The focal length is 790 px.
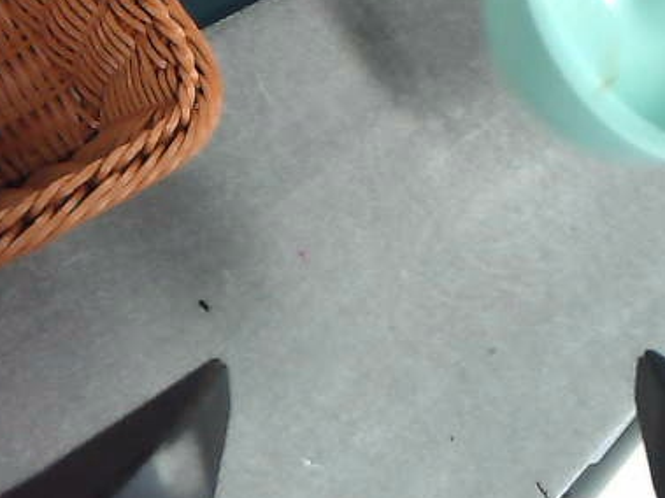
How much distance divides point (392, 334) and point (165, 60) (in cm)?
14.1

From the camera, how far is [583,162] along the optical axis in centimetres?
38.0

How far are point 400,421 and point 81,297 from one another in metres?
0.130

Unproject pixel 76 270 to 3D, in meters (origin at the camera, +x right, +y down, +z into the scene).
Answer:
(-0.093, 0.007, 0.310)

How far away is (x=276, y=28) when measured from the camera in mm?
354

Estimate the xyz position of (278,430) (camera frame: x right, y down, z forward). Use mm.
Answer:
(-20, 68, 314)

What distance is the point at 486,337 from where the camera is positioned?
1.131ft

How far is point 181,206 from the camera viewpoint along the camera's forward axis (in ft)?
1.066

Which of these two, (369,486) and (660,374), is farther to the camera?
(369,486)

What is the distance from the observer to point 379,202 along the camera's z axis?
13.68 inches

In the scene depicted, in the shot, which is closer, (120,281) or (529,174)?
(120,281)

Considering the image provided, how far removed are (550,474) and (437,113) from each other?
0.548ft

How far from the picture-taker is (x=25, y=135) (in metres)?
0.307

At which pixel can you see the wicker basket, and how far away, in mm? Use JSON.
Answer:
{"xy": [74, 28], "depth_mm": 302}

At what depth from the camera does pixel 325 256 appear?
335 millimetres

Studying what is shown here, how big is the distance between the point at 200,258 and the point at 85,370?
57 millimetres

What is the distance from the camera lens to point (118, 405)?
0.302 meters

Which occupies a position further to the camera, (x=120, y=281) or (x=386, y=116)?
(x=386, y=116)

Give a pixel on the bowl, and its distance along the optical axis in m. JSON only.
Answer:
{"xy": [643, 11], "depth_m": 0.326}
